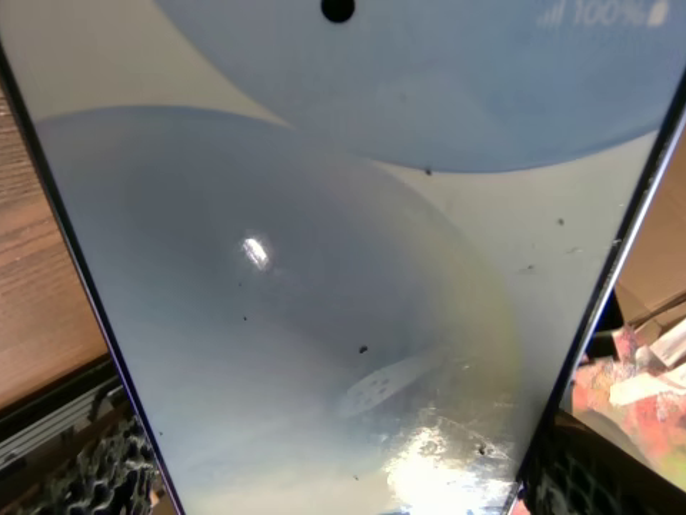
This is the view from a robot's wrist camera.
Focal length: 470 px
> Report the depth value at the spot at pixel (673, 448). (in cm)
about 91.5 cm
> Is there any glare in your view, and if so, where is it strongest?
Yes, there is a bright glare toward the bottom right of the glossy screen.
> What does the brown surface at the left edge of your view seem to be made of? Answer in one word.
Wood
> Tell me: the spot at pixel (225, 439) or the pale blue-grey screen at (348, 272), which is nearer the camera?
the pale blue-grey screen at (348, 272)
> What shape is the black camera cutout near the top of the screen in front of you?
It is round, like a small dot.
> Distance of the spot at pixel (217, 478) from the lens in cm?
about 9.4 cm
